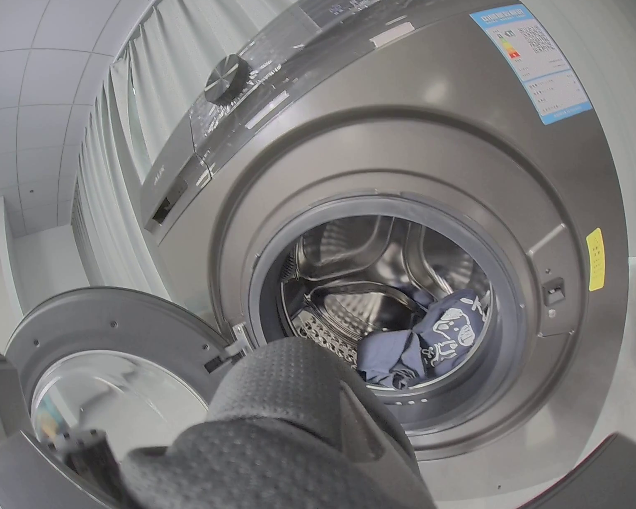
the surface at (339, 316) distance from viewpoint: 0.578 m
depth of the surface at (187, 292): 0.334 m
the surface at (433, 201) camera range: 0.160 m
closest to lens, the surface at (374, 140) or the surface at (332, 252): the surface at (374, 140)
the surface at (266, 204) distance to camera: 0.230 m
